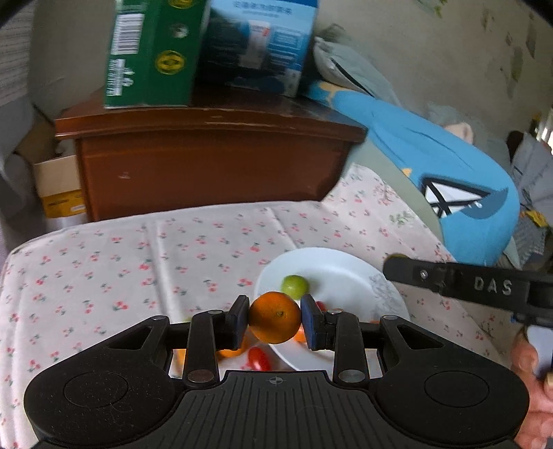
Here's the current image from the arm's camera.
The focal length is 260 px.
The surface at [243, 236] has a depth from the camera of 37.6 cm.
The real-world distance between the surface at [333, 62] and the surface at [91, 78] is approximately 61.3 cm.
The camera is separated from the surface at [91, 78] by 45.4 cm.
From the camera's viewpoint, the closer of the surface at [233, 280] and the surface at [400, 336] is the surface at [400, 336].
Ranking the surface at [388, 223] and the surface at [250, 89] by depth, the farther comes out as the surface at [250, 89].
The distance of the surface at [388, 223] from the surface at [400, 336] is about 34.8 cm.
